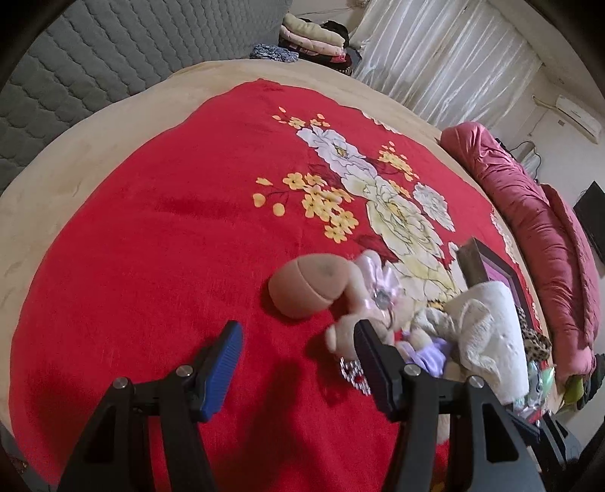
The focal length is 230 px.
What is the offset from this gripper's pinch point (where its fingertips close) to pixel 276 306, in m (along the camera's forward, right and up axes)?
(0.020, -0.015, 0.007)

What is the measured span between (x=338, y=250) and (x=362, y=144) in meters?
0.302

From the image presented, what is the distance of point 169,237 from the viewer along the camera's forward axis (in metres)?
0.152

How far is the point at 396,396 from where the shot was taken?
0.217 feet

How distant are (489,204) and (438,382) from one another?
2.913ft

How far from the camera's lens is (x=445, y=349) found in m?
0.161

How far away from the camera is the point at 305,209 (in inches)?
8.90

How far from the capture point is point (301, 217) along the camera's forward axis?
0.713 ft

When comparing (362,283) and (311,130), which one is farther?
(311,130)

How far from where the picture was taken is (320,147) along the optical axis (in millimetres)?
328

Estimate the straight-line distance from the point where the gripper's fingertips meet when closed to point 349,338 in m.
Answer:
0.035

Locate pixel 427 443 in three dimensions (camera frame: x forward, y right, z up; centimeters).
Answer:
(4.1, 3.4, -4.8)

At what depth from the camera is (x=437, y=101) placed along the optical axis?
1876mm

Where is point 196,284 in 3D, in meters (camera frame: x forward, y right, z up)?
(0.143, -0.069, -0.014)

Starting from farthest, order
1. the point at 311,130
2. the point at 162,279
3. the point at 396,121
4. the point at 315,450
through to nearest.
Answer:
the point at 396,121 → the point at 311,130 → the point at 162,279 → the point at 315,450

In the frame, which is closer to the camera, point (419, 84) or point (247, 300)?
point (247, 300)

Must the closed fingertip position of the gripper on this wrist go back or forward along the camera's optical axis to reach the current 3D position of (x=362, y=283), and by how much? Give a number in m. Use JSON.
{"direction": "forward", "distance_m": 0.037}

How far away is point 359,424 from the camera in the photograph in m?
0.130

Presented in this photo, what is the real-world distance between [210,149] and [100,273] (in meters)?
0.174

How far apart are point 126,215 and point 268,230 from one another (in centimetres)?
12.3

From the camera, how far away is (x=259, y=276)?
166 millimetres

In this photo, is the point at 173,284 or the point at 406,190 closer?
the point at 173,284

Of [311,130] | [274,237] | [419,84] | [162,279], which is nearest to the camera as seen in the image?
[162,279]

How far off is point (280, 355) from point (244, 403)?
0.039 m

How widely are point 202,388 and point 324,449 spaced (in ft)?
0.327

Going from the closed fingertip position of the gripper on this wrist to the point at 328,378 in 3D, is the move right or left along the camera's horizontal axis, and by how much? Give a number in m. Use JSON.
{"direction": "right", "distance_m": 0.020}

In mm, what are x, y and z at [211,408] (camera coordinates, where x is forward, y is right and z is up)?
(67, -32, -52)
